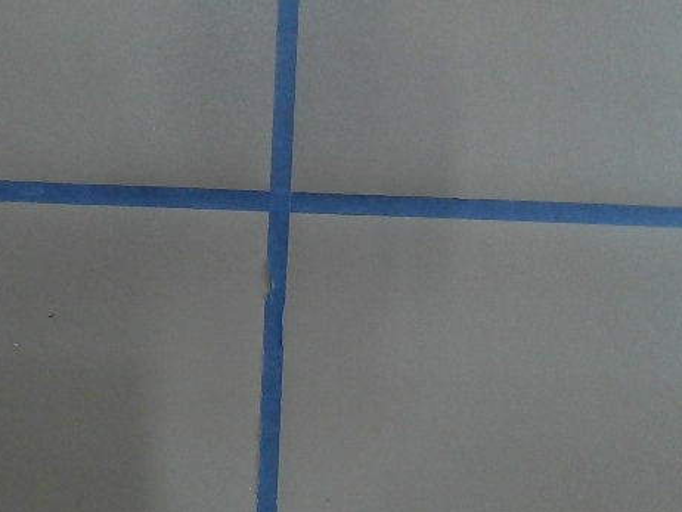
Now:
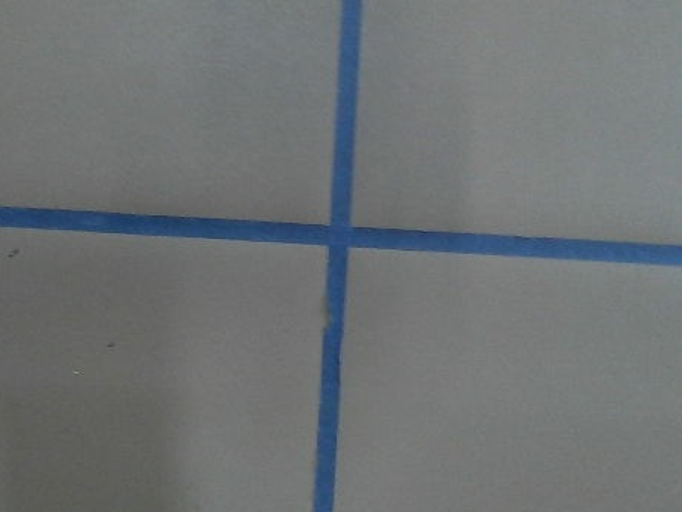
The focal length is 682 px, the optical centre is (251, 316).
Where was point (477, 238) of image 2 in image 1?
[417, 203]
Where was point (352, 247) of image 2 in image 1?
[292, 212]
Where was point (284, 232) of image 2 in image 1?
[224, 199]
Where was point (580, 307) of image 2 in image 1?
[521, 271]
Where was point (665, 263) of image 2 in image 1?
[604, 226]
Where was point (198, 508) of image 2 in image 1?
[143, 477]
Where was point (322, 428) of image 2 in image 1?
[266, 395]
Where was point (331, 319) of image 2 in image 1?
[273, 285]
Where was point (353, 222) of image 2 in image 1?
[294, 187]
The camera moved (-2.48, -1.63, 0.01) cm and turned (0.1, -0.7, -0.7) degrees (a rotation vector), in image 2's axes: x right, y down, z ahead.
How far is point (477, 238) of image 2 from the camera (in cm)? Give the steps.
In image 1: (417, 203)
Lens distortion: small
Corrected for the turn = (417, 203) rotated by (-0.1, 0.7, 0.7) degrees = (427, 206)
Shift in x = 427 - 477 = -50 px
Pixels from centre = 427 - 251 = 176 px
Depth = (focal length × move right - pixels from centre × move ahead) / shift = (682 × (-2.48) - 176 × 0.01) / (-50) = (-1691.36 - 1.76) / (-50) = -1693.12 / (-50) = 33.9 cm
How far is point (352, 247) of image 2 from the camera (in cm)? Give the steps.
In image 1: (292, 212)
Lens distortion: small
Corrected for the turn = (292, 212) rotated by (-0.1, 0.7, 0.7) degrees = (302, 214)
Shift in x = 302 - 352 = -50 px
Pixels from centre = 302 - 251 = 51 px
Depth = (focal length × move right - pixels from centre × move ahead) / shift = (682 × (-2.48) - 51 × 0.01) / (-50) = (-1691.36 - 0.51) / (-50) = -1691.87 / (-50) = 33.8 cm
